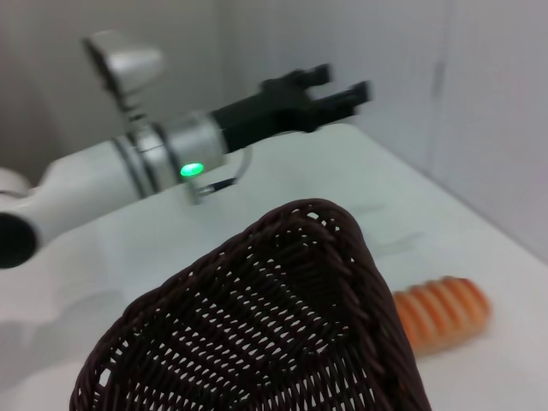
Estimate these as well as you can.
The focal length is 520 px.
Operator: How far away does the spot at 286,62 sit from the point where this was shot? A rough figure will do.
Robot: About 107 centimetres.
Operator: How far away does the spot at 130,250 sit from the point where this was shot? A rough figure will do.
Robot: About 62 centimetres.
Operator: How far away does the spot at 408,26 sit from the point where this was shot? A rough figure will do.
Robot: About 66 centimetres.
Operator: How far away does the spot at 475,317 sit from the point where this was shot? A rough figure will do.
Robot: About 46 centimetres.
Operator: How far away does the spot at 379,161 sit from the point where this was shot? A rough figure will do.
Robot: About 77 centimetres.
Operator: How far away does the spot at 400,174 sit from the point where this was shot? A rough figure will do.
Robot: About 74 centimetres.
Operator: distance camera the spot at 374,21
A rough figure will do.
Robot: About 72 centimetres.
